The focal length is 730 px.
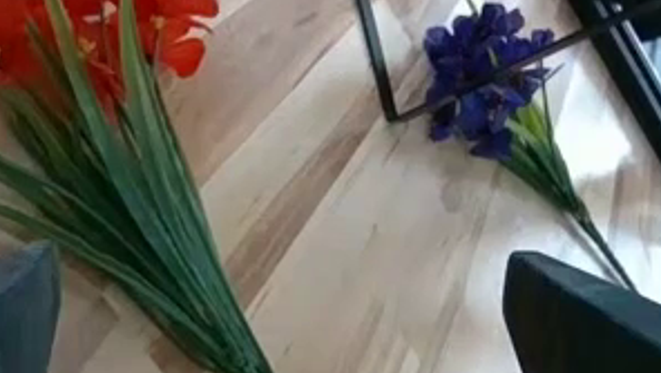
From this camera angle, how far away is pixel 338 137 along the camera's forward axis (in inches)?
13.63

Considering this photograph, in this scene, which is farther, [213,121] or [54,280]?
[213,121]

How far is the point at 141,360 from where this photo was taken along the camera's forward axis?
22.2 cm

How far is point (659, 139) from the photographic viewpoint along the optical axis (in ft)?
2.604

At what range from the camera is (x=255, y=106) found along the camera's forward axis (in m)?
0.306

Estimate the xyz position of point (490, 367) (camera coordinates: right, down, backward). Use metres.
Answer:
(0.080, 0.093, -0.391)

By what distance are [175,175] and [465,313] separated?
0.694 ft

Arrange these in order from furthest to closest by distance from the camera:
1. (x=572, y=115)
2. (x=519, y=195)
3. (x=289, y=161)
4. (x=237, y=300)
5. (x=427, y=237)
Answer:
(x=572, y=115) > (x=519, y=195) > (x=427, y=237) > (x=289, y=161) > (x=237, y=300)

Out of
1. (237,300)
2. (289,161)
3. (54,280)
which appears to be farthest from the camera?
(289,161)

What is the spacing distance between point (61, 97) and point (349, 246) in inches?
6.17

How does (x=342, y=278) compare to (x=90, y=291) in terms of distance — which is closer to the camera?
(x=90, y=291)

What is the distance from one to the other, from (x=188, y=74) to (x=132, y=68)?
5.3 cm

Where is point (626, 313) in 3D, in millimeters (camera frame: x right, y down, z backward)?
(34, 15, -90)

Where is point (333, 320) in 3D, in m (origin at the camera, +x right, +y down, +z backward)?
(0.000, 0.055, -0.302)

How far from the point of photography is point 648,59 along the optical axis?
0.797 metres

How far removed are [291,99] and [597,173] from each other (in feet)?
1.265

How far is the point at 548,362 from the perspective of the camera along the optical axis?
10.2 centimetres

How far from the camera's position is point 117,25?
23.0 cm

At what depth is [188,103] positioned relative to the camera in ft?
0.899

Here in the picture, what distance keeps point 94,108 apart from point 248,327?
92mm

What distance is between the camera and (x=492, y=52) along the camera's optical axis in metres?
0.415

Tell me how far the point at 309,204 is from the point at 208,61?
75 mm

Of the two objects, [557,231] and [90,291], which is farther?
[557,231]
